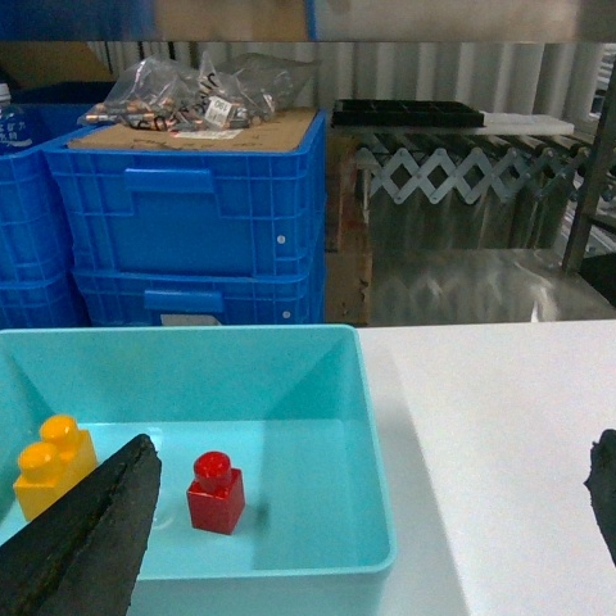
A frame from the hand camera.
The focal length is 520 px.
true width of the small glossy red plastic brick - 4.1 cm
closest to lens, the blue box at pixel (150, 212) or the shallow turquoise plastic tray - the shallow turquoise plastic tray
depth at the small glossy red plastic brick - 36.1 cm
